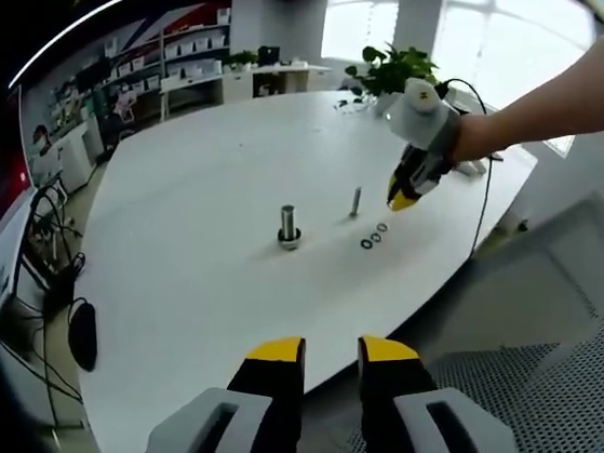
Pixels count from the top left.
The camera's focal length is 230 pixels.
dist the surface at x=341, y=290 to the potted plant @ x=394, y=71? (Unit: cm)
Around 90.4 cm, point to point.
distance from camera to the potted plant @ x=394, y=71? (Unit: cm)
It's about 73.0 cm away.
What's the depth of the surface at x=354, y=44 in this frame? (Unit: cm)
Depth: 293.2 cm.
